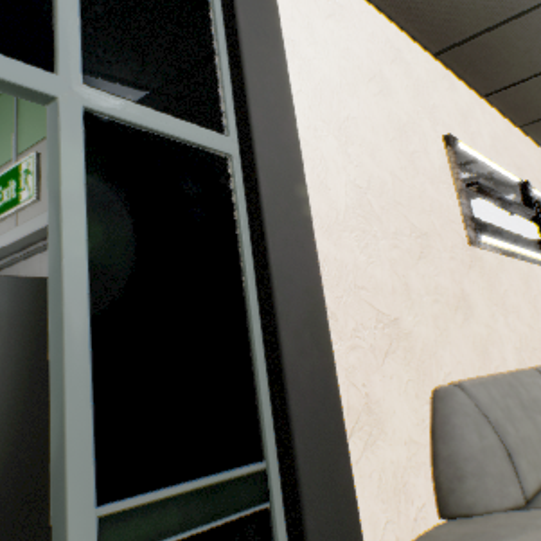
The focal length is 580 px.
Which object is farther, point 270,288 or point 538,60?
point 538,60

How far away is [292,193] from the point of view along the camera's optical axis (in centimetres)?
214

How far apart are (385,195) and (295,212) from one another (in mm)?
882

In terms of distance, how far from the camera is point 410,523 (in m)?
2.31

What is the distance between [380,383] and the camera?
7.80ft

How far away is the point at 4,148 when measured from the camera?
331 cm

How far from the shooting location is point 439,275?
313cm

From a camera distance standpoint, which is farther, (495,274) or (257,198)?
(495,274)

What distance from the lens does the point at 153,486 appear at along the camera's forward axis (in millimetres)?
1530

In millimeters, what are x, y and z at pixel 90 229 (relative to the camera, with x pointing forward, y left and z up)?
(1530, 482, 119)

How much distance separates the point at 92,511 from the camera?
53.4 inches

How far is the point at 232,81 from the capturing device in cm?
212

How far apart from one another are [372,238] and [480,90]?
9.01 feet

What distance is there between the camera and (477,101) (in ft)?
15.4

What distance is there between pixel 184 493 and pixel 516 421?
177 centimetres

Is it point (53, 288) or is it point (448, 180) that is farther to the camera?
point (448, 180)

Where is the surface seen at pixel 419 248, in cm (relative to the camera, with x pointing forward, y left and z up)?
(301, -77, 13)

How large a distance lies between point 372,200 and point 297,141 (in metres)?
0.63

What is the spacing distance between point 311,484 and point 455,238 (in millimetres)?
2072

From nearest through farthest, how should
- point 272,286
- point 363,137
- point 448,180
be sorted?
point 272,286
point 363,137
point 448,180

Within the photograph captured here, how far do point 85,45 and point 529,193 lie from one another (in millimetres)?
4095

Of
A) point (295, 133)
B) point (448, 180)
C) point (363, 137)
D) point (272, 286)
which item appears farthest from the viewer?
point (448, 180)

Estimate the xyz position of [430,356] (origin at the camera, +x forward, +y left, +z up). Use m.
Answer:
(2.80, -0.75, -0.39)
